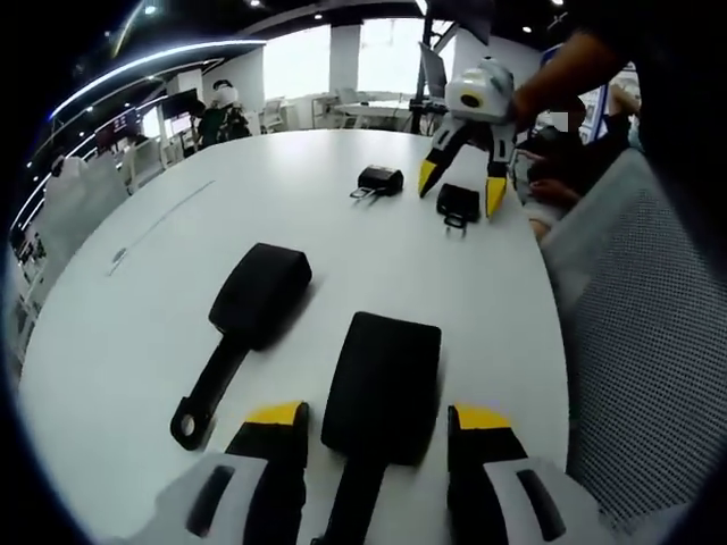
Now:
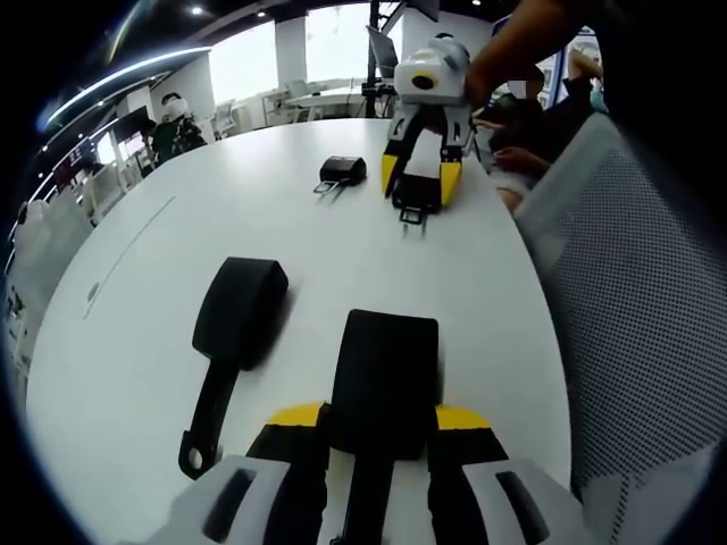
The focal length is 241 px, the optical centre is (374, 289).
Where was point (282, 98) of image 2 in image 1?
[331, 103]
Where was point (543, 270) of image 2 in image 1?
[563, 304]
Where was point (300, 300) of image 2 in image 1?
[320, 294]
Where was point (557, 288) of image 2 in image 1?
[573, 322]
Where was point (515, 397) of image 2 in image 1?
[514, 422]
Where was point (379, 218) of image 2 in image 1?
[413, 227]
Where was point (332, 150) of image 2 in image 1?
[373, 159]
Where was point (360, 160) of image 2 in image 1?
[398, 173]
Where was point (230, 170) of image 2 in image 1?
[271, 164]
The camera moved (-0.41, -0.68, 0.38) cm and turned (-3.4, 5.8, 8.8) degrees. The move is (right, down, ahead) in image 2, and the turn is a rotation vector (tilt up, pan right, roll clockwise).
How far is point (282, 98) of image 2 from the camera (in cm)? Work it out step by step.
Same point in image 1: (331, 103)
Lens distortion: too large to triangulate
Depth by eye ~ 276.8 cm
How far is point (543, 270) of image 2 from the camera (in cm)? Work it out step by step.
Same point in image 1: (563, 304)
Lens distortion: too large to triangulate
Depth by eye ~ 20.3 cm
